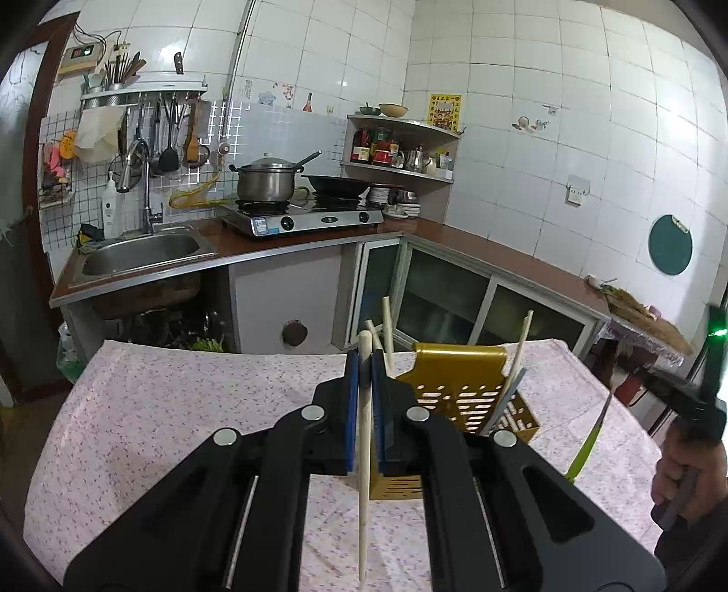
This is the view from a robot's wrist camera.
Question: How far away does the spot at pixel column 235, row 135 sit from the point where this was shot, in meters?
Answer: 1.13 m

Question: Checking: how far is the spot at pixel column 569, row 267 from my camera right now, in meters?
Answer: 1.37 m

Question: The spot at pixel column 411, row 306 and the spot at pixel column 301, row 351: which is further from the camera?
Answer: The spot at pixel column 411, row 306

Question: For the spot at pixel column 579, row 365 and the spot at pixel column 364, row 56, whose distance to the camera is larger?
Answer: The spot at pixel column 364, row 56

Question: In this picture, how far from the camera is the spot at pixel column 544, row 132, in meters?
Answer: 1.25 m

